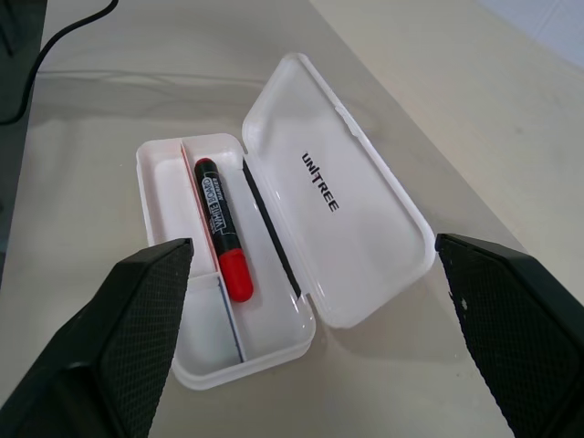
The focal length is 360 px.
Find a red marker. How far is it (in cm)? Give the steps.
Position in the image: (225, 242)
Edges: (211, 233), (234, 226)
Apparent size = √((234 − 211)² + (233 − 226)²) = 24 px
True size ≈ 1.6 cm
Distance from the camera = focal length × true size / apparent size = 360 × 1.6 / 24 = 24.0 cm
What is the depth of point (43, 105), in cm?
33.3
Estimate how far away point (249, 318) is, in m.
0.237
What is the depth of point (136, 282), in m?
0.069
